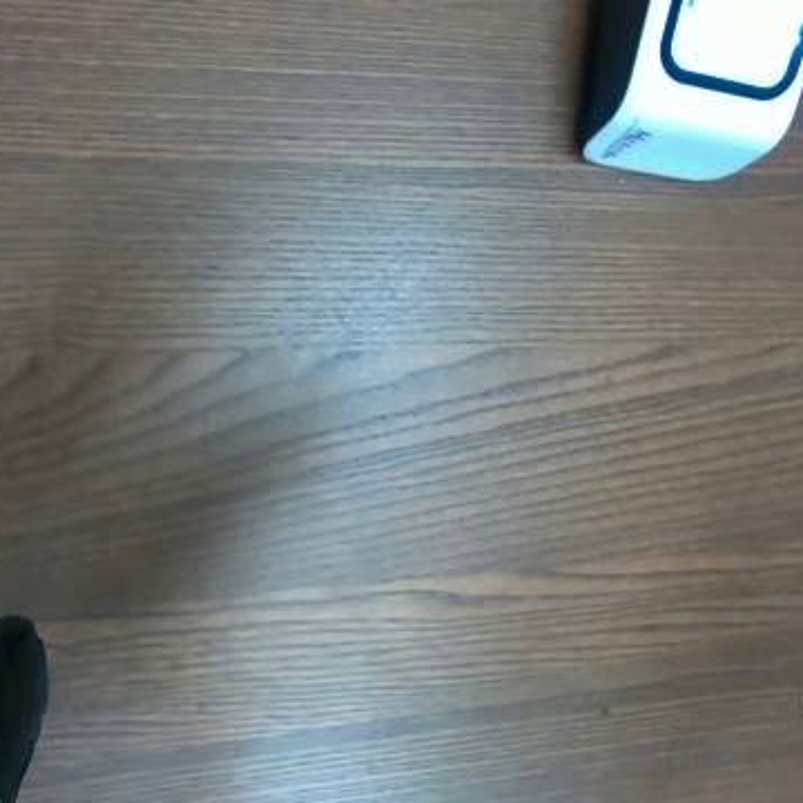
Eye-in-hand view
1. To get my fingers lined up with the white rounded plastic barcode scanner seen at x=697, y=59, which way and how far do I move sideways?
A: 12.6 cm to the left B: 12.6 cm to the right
B: 12.6 cm to the right
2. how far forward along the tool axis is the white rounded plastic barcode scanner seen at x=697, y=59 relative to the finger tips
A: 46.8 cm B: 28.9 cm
B: 28.9 cm
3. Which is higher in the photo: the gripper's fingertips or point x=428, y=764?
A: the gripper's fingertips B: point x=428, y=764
A: the gripper's fingertips
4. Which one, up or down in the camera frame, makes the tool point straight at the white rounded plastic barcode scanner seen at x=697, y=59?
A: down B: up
B: up
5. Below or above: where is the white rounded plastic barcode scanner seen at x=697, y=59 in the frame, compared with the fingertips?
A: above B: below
A: above
